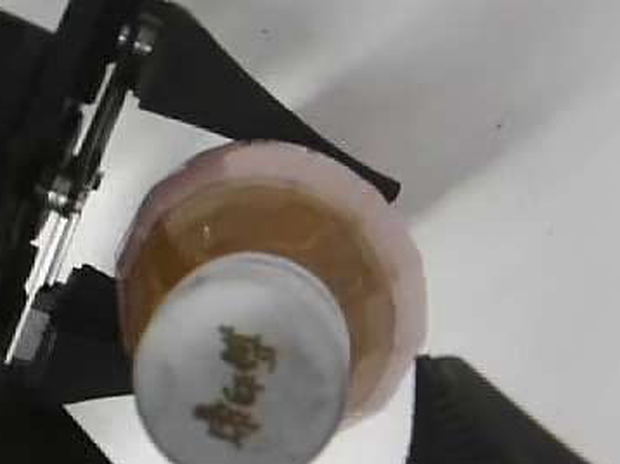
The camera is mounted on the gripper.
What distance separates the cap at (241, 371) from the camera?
109 mm.
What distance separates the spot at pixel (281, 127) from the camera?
198 mm.
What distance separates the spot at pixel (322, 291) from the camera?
119 mm.
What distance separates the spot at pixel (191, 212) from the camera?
152 mm.
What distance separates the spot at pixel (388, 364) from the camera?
155 mm.
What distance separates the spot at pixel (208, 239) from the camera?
148 mm.
